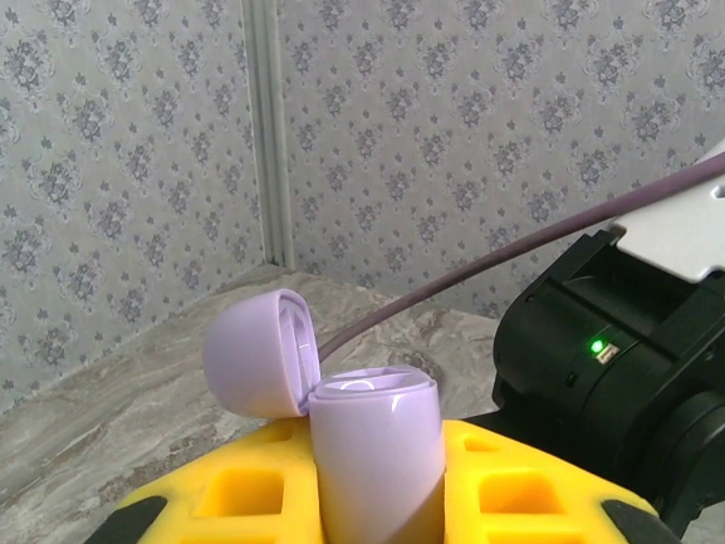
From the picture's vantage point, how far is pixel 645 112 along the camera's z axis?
60.3cm

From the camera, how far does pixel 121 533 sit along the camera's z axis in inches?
2.25

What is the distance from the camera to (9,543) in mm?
420

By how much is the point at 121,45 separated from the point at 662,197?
26.01 inches

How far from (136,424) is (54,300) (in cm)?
19.8

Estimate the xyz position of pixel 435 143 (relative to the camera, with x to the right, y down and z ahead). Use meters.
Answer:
(0.112, -0.197, 0.750)

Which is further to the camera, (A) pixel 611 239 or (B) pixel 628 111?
(B) pixel 628 111

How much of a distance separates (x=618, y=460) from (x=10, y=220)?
63.0 cm

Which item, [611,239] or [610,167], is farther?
[610,167]

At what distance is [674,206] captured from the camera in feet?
0.588

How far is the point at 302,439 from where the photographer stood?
0.079 m

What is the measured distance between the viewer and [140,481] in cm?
47.5

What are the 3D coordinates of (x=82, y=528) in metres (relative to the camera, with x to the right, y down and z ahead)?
(-0.242, 0.221, 0.431)

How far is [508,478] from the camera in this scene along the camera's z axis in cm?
6.9

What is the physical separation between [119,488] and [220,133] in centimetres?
54.1

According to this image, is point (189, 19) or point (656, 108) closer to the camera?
point (656, 108)

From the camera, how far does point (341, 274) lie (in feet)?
3.074
